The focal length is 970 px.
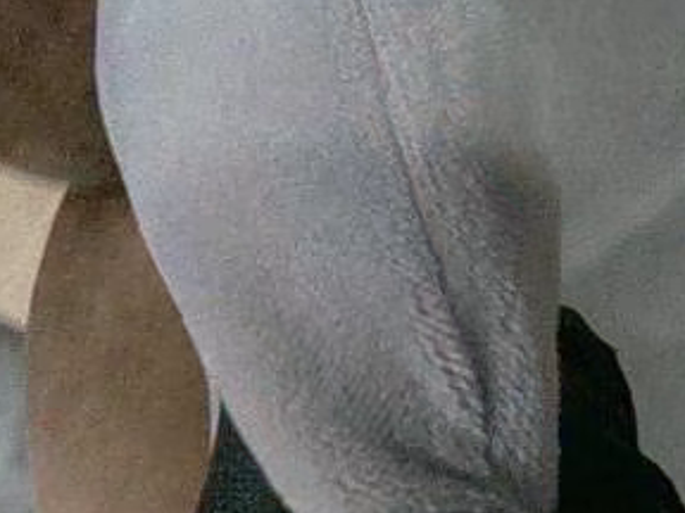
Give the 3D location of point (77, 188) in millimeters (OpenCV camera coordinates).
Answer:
(-196, -50, 705)

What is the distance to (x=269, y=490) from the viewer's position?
0.210 ft

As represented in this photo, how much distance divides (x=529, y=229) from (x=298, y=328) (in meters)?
0.017

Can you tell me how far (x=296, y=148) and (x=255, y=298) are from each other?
1.1 cm

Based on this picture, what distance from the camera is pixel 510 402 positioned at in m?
0.060

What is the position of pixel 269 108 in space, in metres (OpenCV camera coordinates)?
(-0.005, -0.011, 0.071)

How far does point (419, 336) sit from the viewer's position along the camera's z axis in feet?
0.200

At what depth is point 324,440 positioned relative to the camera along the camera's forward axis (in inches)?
2.41

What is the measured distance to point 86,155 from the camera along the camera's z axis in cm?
63.7

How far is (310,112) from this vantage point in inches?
2.71

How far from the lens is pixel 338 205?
65 mm

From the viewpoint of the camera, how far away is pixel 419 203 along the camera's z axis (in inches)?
2.49

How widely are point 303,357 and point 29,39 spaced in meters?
0.550

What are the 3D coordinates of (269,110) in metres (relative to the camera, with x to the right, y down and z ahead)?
(-0.005, -0.011, 0.071)

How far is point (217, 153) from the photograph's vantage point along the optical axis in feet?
0.243
